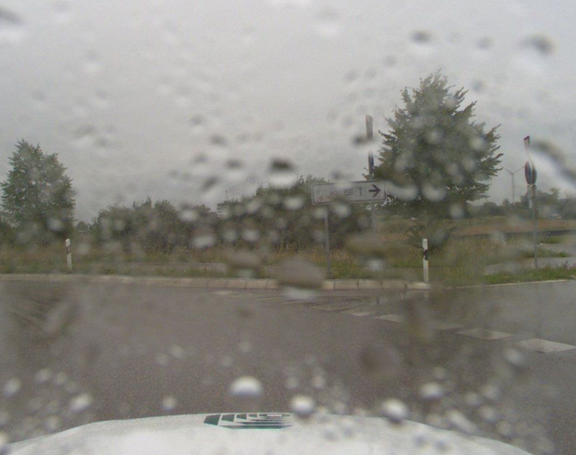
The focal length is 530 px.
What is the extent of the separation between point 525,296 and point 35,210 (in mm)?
23355

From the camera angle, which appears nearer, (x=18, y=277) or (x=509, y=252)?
(x=18, y=277)

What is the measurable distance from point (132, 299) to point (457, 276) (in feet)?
23.9

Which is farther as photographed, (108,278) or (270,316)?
(108,278)

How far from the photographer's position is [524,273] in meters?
13.4

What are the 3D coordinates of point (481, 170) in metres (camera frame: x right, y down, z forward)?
(6.56, -1.94, 18.75)

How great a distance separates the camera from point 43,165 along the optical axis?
89.6 feet

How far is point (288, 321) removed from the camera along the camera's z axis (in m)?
7.82

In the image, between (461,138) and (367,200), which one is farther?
(461,138)

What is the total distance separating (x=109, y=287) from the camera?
42.0ft

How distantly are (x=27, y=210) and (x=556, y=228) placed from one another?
28765 millimetres

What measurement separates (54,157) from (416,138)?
63.6ft

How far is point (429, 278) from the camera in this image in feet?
42.9

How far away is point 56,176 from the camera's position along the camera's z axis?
1068 inches

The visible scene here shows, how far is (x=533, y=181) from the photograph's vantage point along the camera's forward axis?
14.1 meters

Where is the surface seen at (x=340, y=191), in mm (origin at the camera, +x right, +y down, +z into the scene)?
(1215, -859, 12847)

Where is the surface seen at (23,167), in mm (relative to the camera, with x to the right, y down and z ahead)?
(-13583, -3048, 25809)

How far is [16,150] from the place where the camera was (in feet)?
87.2

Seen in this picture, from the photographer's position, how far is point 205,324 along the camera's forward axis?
7.82m

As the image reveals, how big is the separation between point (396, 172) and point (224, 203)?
9.42 m

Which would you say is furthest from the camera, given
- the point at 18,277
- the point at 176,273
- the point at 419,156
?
the point at 419,156

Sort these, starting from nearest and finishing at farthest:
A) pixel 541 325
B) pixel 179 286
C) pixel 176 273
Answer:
1. pixel 541 325
2. pixel 179 286
3. pixel 176 273

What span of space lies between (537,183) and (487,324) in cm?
799
